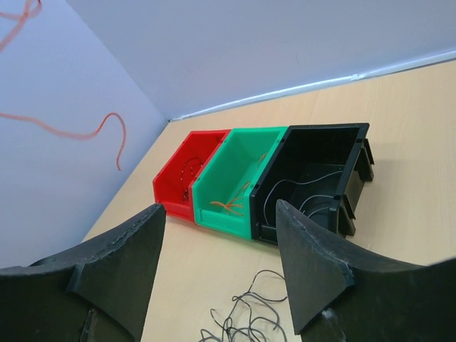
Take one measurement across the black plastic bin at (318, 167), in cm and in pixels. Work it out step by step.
Real size ≈ 15.2 cm
Edge pixels: (255, 186), (365, 182)
Size in pixels = √((365 - 255)² + (186 - 182)²) = 110 px
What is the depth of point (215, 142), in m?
0.561
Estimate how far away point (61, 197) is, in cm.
71.0
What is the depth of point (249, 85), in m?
0.725
